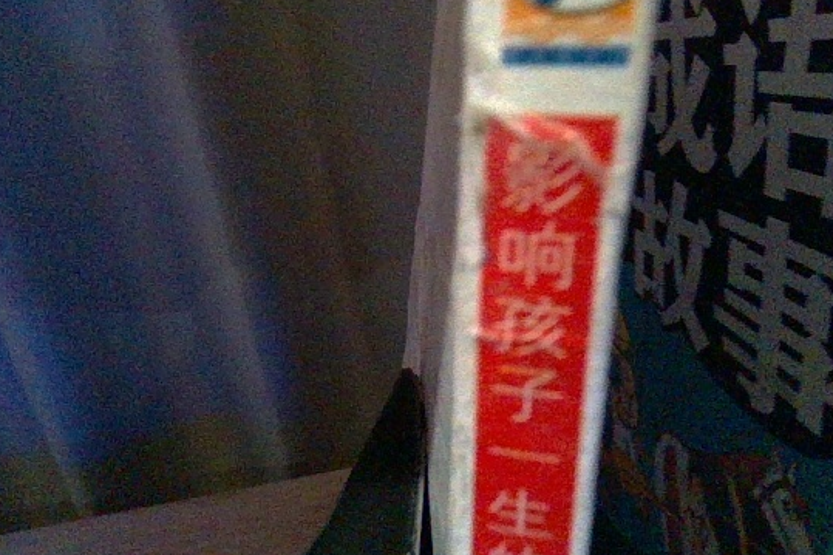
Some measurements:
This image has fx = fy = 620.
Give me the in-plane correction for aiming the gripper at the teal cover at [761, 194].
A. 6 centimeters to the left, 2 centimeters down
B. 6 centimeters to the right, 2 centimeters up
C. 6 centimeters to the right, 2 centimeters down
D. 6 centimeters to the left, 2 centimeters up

B

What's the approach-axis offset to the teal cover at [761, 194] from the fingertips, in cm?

3 centimeters.

